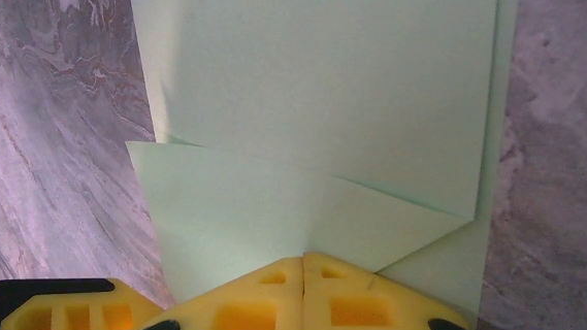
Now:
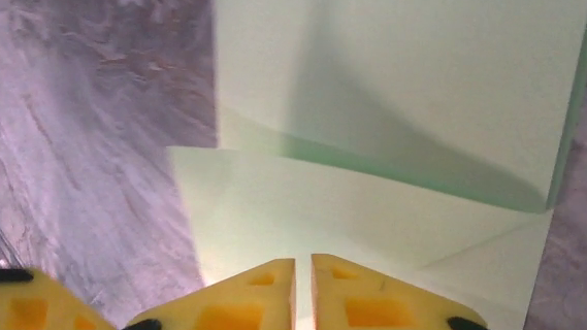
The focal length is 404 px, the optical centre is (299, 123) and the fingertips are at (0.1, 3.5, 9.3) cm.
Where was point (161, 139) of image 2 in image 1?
[115, 151]
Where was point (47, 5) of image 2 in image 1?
[4, 20]
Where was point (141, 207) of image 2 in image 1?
[109, 225]
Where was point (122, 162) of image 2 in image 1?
[86, 178]
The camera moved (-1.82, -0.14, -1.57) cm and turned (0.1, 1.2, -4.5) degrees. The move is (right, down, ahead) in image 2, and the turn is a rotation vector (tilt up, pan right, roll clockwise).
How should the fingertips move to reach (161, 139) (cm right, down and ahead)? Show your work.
Same point in image 1: (115, 151)
Lens distortion: small
Without the rotation = (115, 151) rotated by (-0.1, -1.2, 4.5) degrees = (103, 137)
Parallax in x = 103 - 161 = -58 px
Pixels from centre = 103 - 299 = -196 px
Depth = (focal length × move right - pixels from centre × move ahead) / parallax = (404 × (-1.82) - (-196) × (-1.57)) / (-58) = (-735.28 - 307.72) / (-58) = -1043 / (-58) = 18.0 cm
Right of the camera = (x - centre x) × depth / focal length = (161 - 299) × 18.0 / 404 = -6.1 cm
Down from the camera = (y - centre y) × depth / focal length = (139 - 123) × 18.0 / 404 = 0.7 cm
Offset = (right, down, depth) - fingertips = (-6.1, 0.7, 18.0) - (0.1, 3.5, 9.3) = (-6.2, -2.8, 8.7) cm
Would the fingertips close on that exact spot? no
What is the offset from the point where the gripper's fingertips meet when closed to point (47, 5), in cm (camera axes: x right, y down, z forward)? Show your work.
Same point in image 1: (4, 20)
Lens distortion: small
Without the rotation = (4, 20) rotated by (-0.1, -1.2, 4.5) degrees = (0, -4)
Parallax in x = 0 - 47 = -47 px
Pixels from centre = 0 - 299 = -299 px
Depth = (focal length × move right - pixels from centre × move ahead) / parallax = (404 × (-1.82) - (-299) × (-1.57)) / (-47) = (-735.28 - 469.43) / (-47) = -1204.71 / (-47) = 25.6 cm
Right of the camera ≈ -16.2 cm
Down from the camera ≈ -7.5 cm
Offset = (right, down, depth) - fingertips = (-16.2, -7.5, 25.6) - (0.1, 3.5, 9.3) = (-16.3, -11.0, 16.3) cm
Would the fingertips close on that exact spot? no
